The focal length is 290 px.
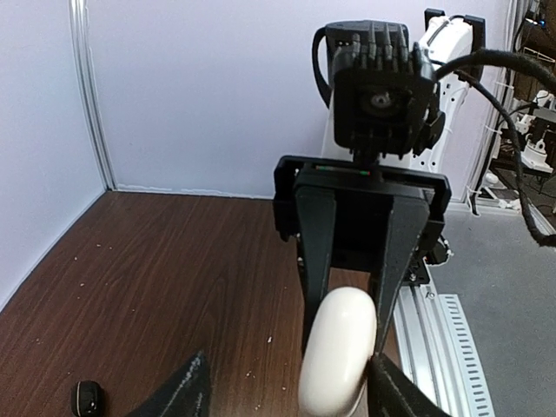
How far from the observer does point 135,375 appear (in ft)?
1.048

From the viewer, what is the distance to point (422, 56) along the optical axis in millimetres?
79

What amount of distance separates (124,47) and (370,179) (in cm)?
71.2

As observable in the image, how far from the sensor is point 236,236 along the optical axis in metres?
0.569

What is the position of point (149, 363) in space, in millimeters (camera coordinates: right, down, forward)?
(-186, 200, 337)

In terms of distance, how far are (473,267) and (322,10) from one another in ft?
1.952

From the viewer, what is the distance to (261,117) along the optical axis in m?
0.631

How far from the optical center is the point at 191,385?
7.4 cm

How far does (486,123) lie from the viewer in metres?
0.564

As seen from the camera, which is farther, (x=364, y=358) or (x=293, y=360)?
(x=293, y=360)

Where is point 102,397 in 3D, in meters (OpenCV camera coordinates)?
(-0.240, 0.236, 0.282)

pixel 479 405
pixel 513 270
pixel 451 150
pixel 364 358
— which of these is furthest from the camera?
pixel 451 150

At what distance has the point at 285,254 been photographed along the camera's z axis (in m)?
0.528

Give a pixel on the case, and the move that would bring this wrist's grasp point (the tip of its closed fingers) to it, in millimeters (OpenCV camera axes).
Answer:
[340,348], offset (17, -9, -3)

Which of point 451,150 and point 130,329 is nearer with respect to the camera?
point 130,329

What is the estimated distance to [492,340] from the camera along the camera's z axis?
1.167 ft

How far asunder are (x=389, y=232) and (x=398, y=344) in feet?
1.055

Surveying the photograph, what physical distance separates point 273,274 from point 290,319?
97 mm
